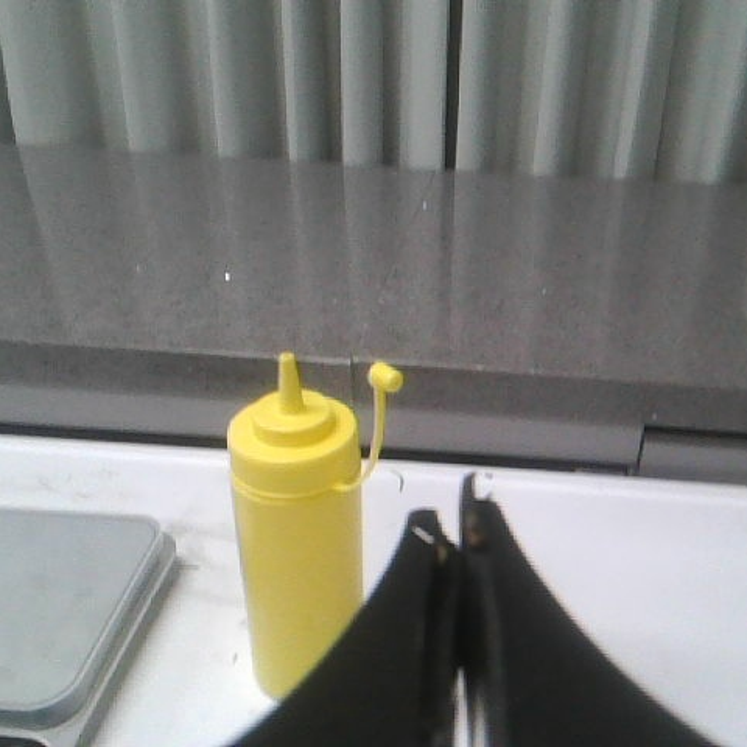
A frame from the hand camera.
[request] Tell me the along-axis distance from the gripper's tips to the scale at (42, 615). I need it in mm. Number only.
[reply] 240
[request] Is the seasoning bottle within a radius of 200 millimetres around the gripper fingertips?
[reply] nope
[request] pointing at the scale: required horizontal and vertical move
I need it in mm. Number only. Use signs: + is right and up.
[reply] (-219, -205)
